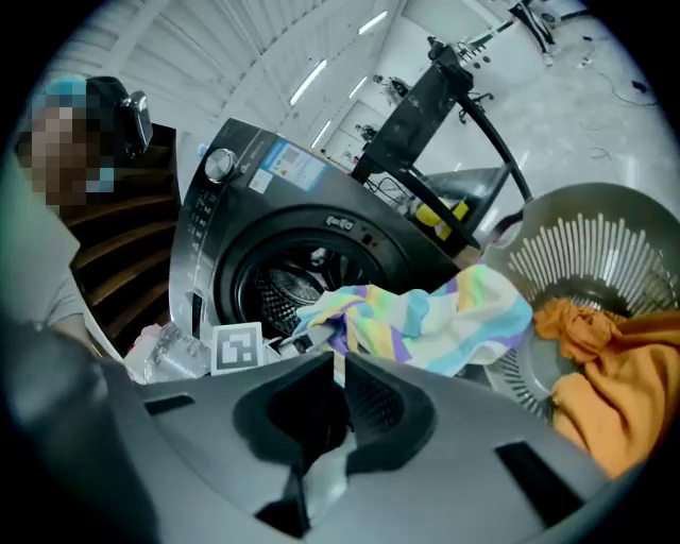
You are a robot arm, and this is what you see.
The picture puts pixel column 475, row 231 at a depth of 55.9 centimeters.
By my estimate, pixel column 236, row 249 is 29.1 centimeters from the camera.
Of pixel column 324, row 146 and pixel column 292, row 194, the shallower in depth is pixel column 292, row 194.
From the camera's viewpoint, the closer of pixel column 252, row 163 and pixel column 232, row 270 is pixel column 252, row 163.
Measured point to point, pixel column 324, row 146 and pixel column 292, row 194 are 517.9 centimeters apart.
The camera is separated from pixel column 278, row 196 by 26.2 centimeters.
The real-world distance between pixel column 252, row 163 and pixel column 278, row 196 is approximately 8.5 centimeters.
